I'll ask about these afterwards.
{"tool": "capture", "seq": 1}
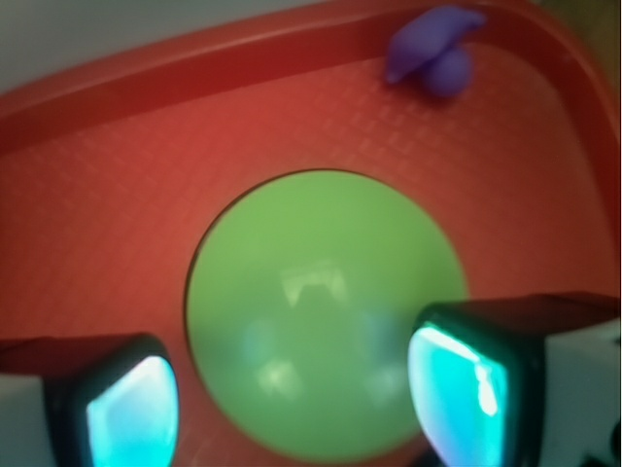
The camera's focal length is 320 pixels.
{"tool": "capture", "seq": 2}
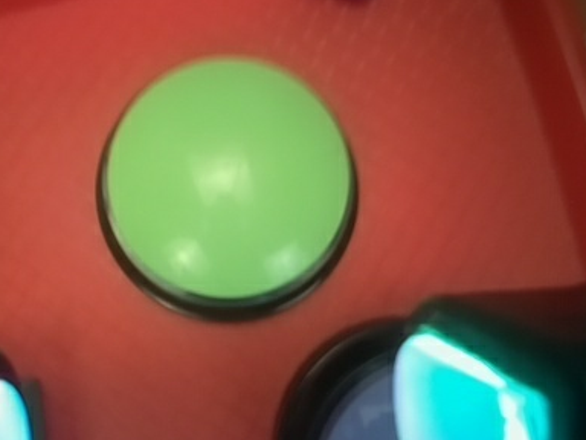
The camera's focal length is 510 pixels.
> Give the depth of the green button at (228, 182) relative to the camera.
14.1 cm
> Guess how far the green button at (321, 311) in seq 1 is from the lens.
7.6 cm
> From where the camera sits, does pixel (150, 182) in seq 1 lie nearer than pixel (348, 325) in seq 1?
nope
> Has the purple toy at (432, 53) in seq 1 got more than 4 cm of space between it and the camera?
yep
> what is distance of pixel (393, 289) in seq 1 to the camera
7.7 cm
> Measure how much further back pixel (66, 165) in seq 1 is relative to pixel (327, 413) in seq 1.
4.6 cm
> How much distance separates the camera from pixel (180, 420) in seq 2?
16.7 cm
